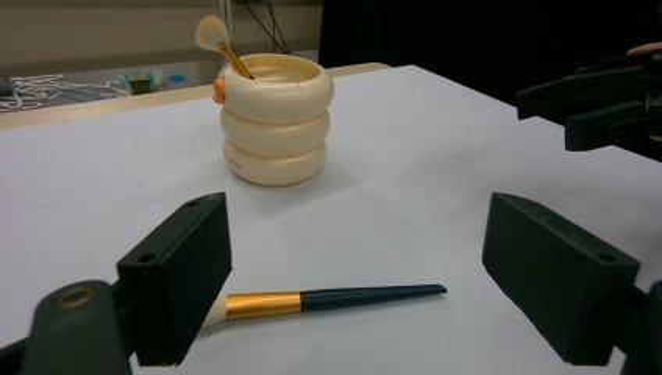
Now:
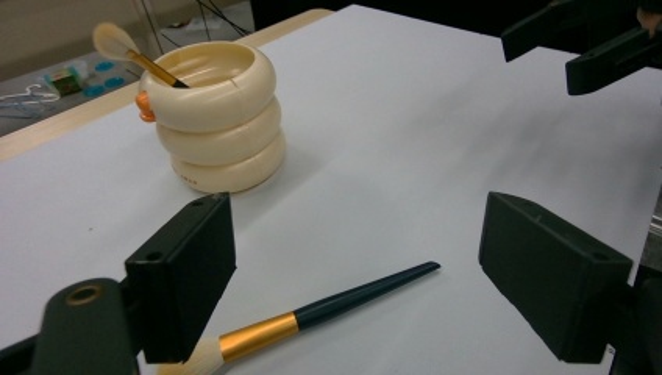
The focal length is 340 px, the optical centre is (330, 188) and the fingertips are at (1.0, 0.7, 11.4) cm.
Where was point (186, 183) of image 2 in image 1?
[230, 167]
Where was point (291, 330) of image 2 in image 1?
[293, 307]
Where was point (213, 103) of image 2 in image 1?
[277, 98]
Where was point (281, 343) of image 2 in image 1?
[282, 318]
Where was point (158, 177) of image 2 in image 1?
[207, 159]
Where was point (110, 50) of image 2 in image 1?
[207, 40]
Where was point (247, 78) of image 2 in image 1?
[310, 86]
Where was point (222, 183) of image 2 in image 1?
[262, 174]
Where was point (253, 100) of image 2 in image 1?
[310, 106]
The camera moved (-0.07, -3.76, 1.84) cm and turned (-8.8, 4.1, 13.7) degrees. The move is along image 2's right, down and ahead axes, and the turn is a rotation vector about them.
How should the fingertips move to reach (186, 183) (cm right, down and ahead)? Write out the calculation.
In image 1: (230, 167)
Lens distortion: small
Without the rotation = (230, 167) rotated by (8.8, -4.1, -13.7) degrees = (193, 142)
Parallax in y = 142 − 183 = -41 px
Pixels from centre = 142 − 188 = -46 px
Depth = (focal length × move down − pixels from centre × move ahead) / parallax = (340 × (-3.76) − (-46) × 1.84) / (-41) = (-1278.4 − (-84.64)) / (-41) = -1193.76 / (-41) = 29.1 cm
Right of the camera = (x − centre x) × depth / focal length = (186 − 330) × 29.1 / 340 = -12.3 cm
Down from the camera = (y − centre y) × depth / focal length = (183 − 188) × 29.1 / 340 = -0.4 cm
Offset = (right, down, depth) − fingertips = (-12.3, -0.4, 29.1) − (1.0, 0.7, 11.4) = (-13.3, -1.1, 17.7) cm
Between the fingers? no
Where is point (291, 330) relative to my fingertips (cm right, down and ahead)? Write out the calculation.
In image 1: (293, 307)
Lens distortion: small
Without the rotation = (293, 307) rotated by (8.8, -4.1, -13.7) degrees = (293, 260)
Parallax in y = 260 − 330 = -70 px
Pixels from centre = 260 − 188 = 72 px
Depth = (focal length × move down − pixels from centre × move ahead) / parallax = (340 × (-3.76) − 72 × 1.84) / (-70) = (-1278.4 − 132.48) / (-70) = -1410.88 / (-70) = 20.2 cm
Right of the camera = (x − centre x) × depth / focal length = (291 − 330) × 20.2 / 340 = -2.3 cm
Down from the camera = (y − centre y) × depth / focal length = (330 − 188) × 20.2 / 340 = 8.4 cm
Offset = (right, down, depth) − fingertips = (-2.3, 8.4, 20.2) − (1.0, 0.7, 11.4) = (-3.3, 7.7, 8.8) cm
Between the fingers? no
